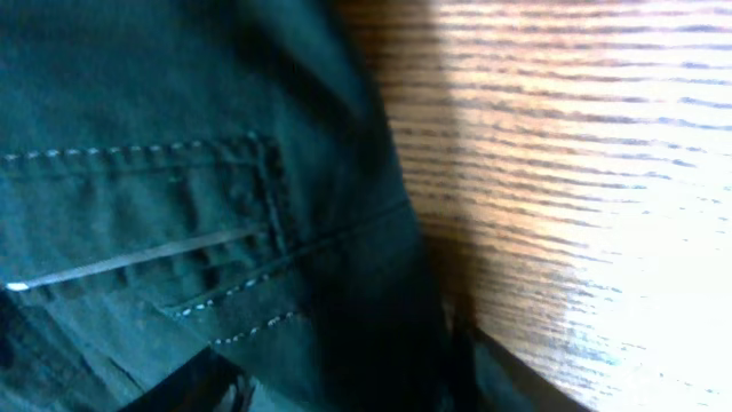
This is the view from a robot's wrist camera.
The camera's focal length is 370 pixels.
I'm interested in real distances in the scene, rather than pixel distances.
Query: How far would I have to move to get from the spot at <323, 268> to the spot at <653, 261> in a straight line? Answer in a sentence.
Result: From the spot at <323, 268> to the spot at <653, 261> it is 64 mm.
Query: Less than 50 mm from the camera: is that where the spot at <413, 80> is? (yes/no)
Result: no
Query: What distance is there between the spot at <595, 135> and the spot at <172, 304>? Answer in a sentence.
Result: distance from the spot at <595, 135> to the spot at <172, 304> is roughly 86 mm
